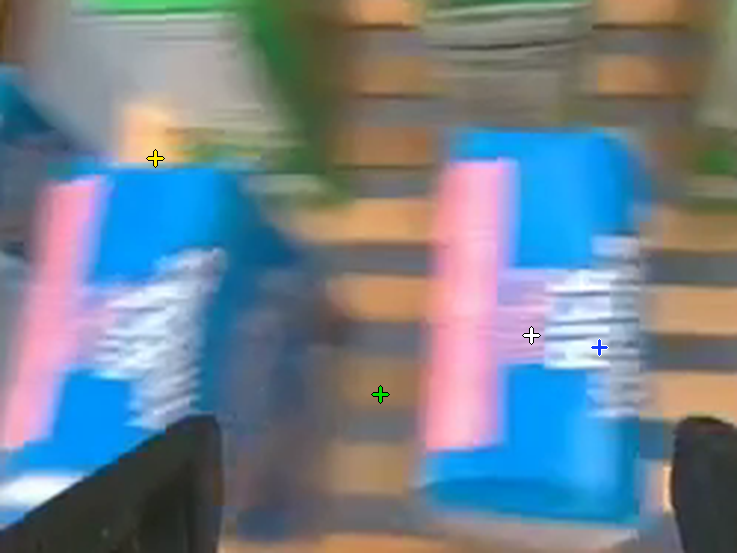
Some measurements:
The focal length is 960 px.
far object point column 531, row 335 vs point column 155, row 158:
Point column 155, row 158
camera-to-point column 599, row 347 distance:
0.166 meters
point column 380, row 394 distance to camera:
0.296 meters
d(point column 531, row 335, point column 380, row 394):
0.133 meters
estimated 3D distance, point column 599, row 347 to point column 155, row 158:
0.204 meters
